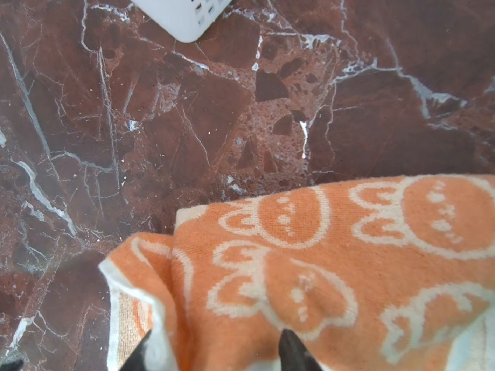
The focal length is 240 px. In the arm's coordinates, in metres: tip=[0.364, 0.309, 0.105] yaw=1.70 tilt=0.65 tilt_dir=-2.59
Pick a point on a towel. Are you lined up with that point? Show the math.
Towel: at (385, 265)
Going straight down, the gripper lands at: (223, 327)
Gap right in the image ≈ 0.076 m
Gap up in the image ≈ 0.024 m
Image right, in the arm's axes = (cos(yaw), sin(yaw)) = (cos(1.70), sin(1.70)) = (-0.129, 0.992)
Image up, in the arm's axes = (-sin(yaw), cos(yaw)) = (-0.992, -0.129)
Move = gap right × image right + gap up × image up = 0.076 × (-0.129, 0.992) + 0.024 × (-0.992, -0.129) = (-0.034, 0.072) m
New position = tip + move = (0.364, 0.309) + (-0.034, 0.072) = (0.330, 0.381) m
Length of the move = √((-0.034)² + 0.072²) = 0.080 m
Lined up (within 0.02 m)? 0.080 ≥ 0.02, so no
